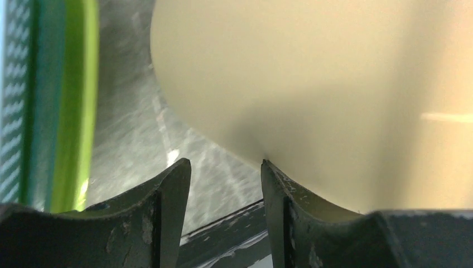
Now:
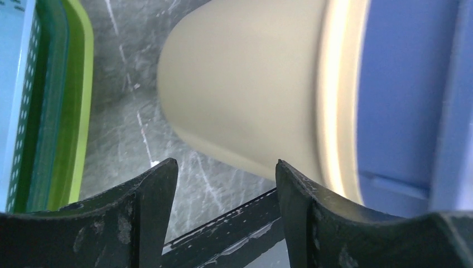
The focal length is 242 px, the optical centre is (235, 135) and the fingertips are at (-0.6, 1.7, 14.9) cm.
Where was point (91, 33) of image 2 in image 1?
[92, 2]
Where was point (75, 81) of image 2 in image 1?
[77, 61]
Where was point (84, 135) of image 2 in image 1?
[91, 123]
